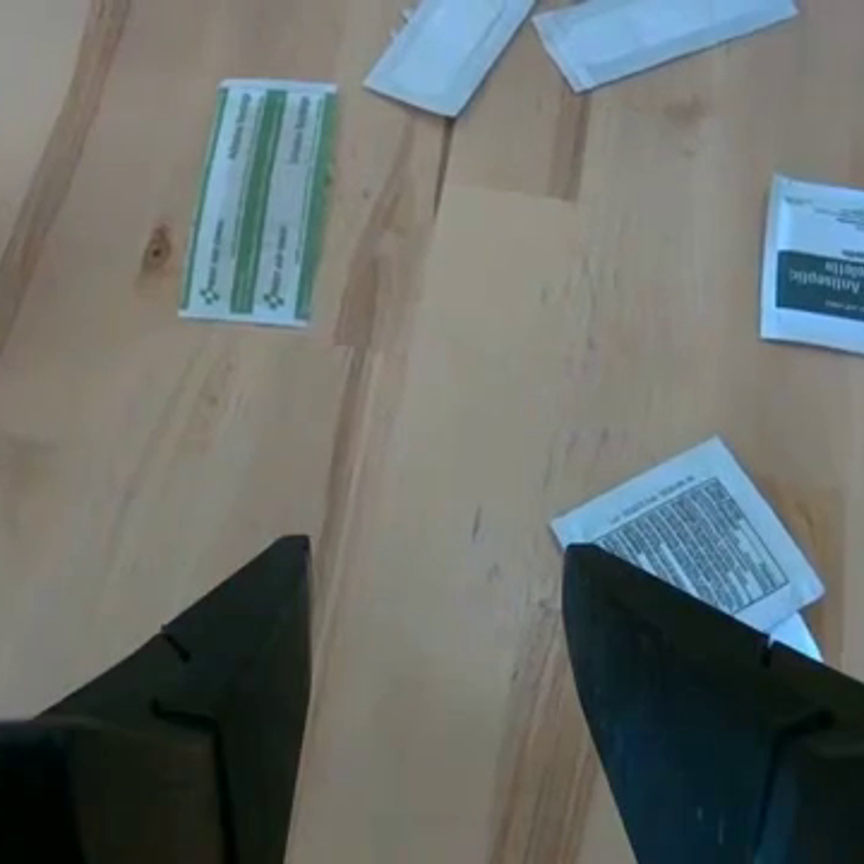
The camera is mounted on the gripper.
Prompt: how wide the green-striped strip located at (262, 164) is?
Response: 0.041 m

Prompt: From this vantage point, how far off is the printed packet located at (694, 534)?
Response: 0.213 m

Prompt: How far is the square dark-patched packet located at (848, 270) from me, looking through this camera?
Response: 0.240 m

